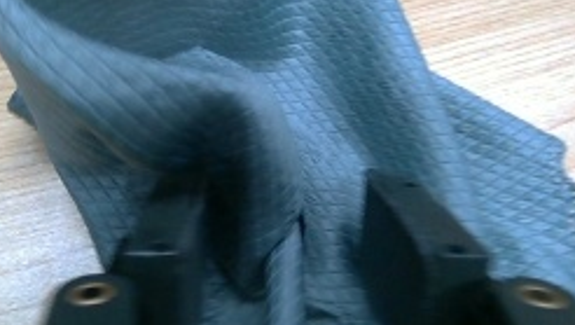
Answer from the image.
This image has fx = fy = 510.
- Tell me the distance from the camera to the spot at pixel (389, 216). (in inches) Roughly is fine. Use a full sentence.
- In camera coordinates, the spot at pixel (389, 216) has a depth of 3in.
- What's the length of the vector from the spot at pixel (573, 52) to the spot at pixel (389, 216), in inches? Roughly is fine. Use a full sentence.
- The 3D distance between the spot at pixel (573, 52) and the spot at pixel (389, 216) comes to 4in.
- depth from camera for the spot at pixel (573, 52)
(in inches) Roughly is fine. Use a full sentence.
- The depth of the spot at pixel (573, 52) is 6in.
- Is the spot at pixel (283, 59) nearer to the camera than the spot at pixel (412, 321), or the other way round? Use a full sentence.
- Comparing the spot at pixel (412, 321) with the spot at pixel (283, 59), the nearer to the camera is the spot at pixel (412, 321).
